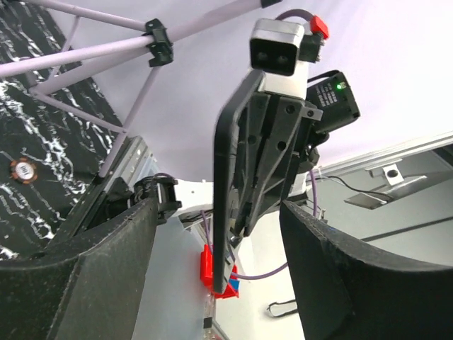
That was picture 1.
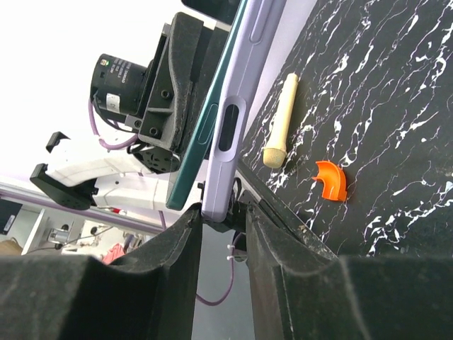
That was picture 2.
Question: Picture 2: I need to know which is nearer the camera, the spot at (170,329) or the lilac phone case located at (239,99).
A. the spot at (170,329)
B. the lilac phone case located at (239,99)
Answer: A

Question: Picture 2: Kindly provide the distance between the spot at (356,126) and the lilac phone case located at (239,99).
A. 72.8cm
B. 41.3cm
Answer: B

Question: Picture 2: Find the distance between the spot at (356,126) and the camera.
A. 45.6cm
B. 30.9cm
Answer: A

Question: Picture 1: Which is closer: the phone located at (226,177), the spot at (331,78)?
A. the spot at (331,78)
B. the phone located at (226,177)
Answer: B

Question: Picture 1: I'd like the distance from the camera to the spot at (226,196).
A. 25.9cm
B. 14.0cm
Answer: B

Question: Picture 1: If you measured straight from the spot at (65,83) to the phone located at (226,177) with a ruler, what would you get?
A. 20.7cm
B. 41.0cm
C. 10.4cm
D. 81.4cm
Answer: B

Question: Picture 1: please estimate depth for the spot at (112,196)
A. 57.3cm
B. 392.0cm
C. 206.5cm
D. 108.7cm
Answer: A

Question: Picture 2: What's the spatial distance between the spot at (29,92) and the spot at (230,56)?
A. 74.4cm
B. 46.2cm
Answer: A

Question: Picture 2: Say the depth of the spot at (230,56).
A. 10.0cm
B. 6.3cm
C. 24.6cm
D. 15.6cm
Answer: A

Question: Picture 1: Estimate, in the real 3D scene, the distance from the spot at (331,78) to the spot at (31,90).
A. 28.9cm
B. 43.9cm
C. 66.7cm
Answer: B

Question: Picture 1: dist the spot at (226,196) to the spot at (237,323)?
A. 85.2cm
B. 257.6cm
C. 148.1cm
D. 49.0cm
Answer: B

